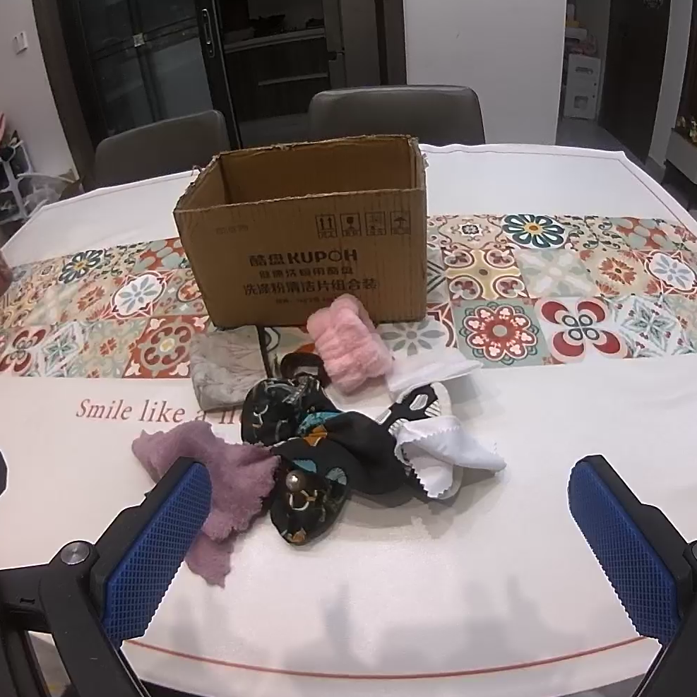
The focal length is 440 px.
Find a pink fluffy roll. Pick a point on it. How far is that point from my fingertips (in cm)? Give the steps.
Where the fingertips would meet: pixel (392, 452), depth ~ 12.9 cm
Pink fluffy roll: pixel (352, 344), depth ~ 37.6 cm
Ahead = object depth - fingertip depth = 37.6 - 12.9 = 24.7 cm
Right of the fingertips ~ -3.3 cm
Down from the fingertips ~ -2.6 cm
Straight-line distance = sqrt(ahead**2 + right**2 + down**2) = sqrt(24.7**2 + (-3.3)**2 + (-2.6)**2) = 25.1 cm
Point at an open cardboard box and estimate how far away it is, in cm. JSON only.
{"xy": [313, 249], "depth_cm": 39.1}
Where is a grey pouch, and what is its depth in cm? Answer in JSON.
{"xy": [224, 366], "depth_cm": 40.8}
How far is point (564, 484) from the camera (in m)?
0.318
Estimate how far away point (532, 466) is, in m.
0.333
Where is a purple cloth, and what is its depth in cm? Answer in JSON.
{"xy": [221, 468], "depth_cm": 31.5}
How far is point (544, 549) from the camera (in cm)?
28.1
